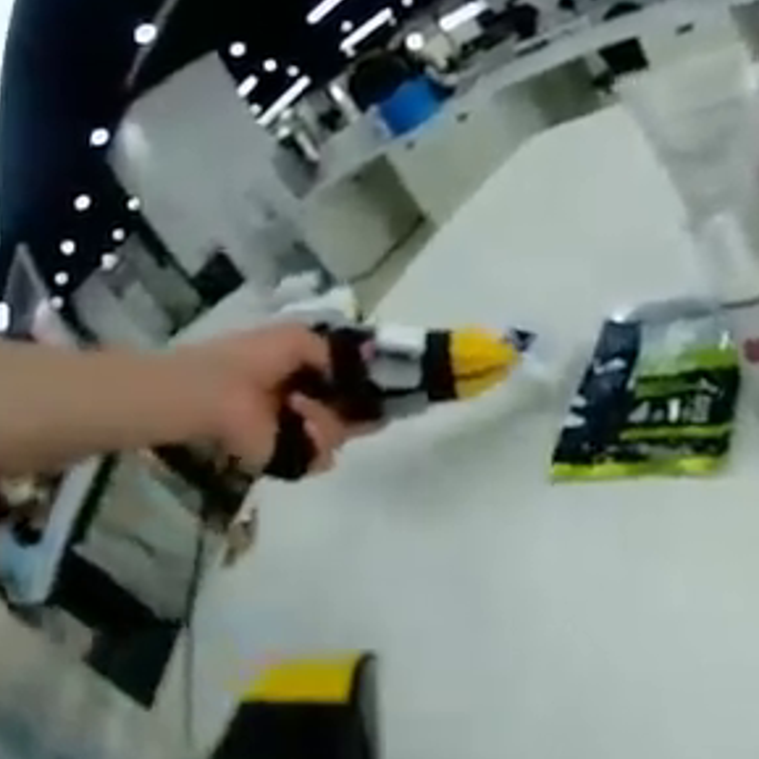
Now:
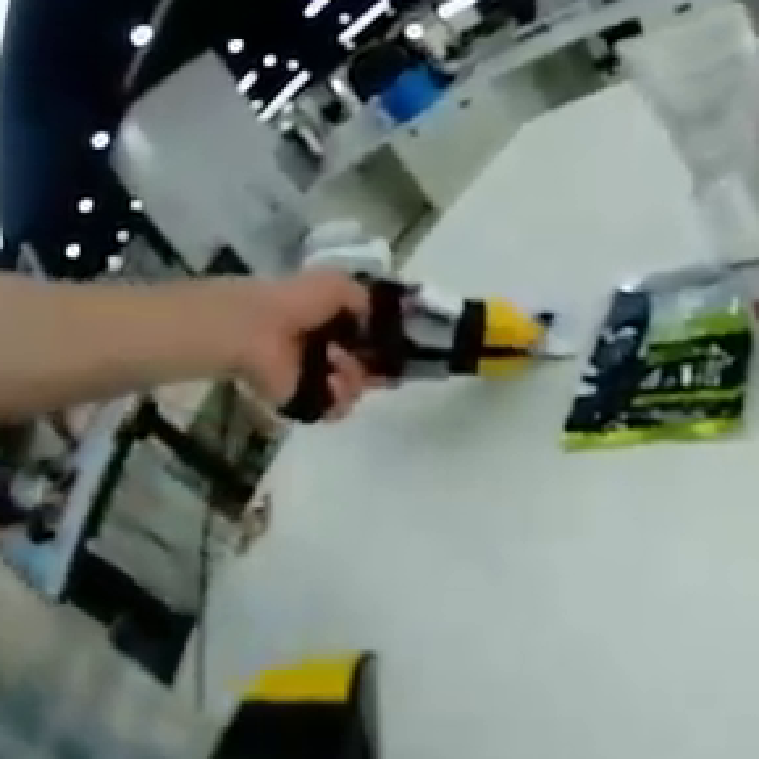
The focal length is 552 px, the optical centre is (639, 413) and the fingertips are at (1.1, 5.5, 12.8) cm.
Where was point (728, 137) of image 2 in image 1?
[726, 177]
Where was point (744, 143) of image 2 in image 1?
[741, 183]
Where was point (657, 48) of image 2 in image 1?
[659, 84]
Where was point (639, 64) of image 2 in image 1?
[640, 98]
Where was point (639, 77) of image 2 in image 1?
[639, 111]
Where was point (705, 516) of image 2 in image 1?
[690, 550]
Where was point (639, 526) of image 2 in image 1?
[625, 558]
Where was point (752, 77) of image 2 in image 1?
[752, 119]
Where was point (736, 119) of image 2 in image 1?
[735, 160]
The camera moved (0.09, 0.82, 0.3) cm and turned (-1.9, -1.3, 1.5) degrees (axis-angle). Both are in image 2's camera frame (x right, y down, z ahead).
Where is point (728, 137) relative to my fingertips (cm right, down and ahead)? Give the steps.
Match in image 1: (726, 177)
Lens distortion: too large to triangulate
Estimated depth ≈ 21.9 cm
Right of the camera ≈ 3.9 cm
Down from the camera ≈ -12.1 cm
Offset = (right, down, depth) - fingertips = (3.9, -12.1, 21.9) - (1.1, 5.5, 12.8) = (2.8, -17.6, 9.1) cm
Between the fingers? no
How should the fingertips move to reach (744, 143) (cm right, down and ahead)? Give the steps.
Match in image 1: (741, 183)
Lens distortion: too large to triangulate
Estimated depth ≈ 21.9 cm
Right of the camera ≈ 4.6 cm
Down from the camera ≈ -11.9 cm
Offset = (right, down, depth) - fingertips = (4.6, -11.9, 21.9) - (1.1, 5.5, 12.8) = (3.5, -17.4, 9.1) cm
Between the fingers? no
